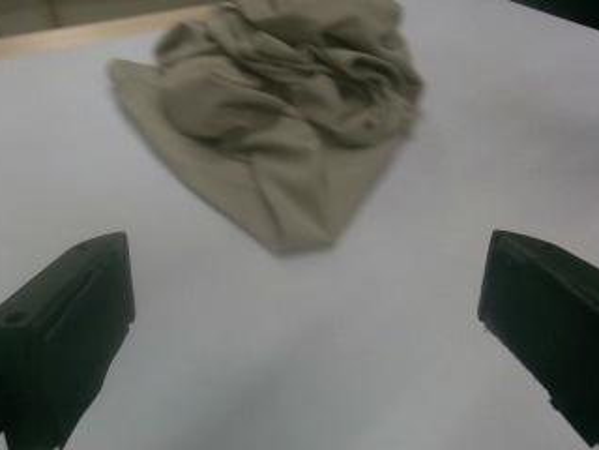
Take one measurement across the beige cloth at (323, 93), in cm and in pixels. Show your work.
Physical span ≈ 16.7 cm
Opposite edges: (178, 177), (406, 47)
Apparent span = √((406 − 178)² + (177 − 47)²) = 262 px
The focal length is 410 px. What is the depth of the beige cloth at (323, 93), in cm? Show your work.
Depth = focal length × physical span ÷ apparent span = 410 × 16.7 ÷ 262 = 26.1 cm
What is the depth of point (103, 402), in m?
0.147
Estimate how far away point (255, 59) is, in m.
0.256
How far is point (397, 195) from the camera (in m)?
0.237
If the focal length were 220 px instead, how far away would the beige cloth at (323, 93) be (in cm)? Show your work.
Depth = focal length × physical span ÷ apparent span = 220 × 16.7 ÷ 262 = 14.0 cm
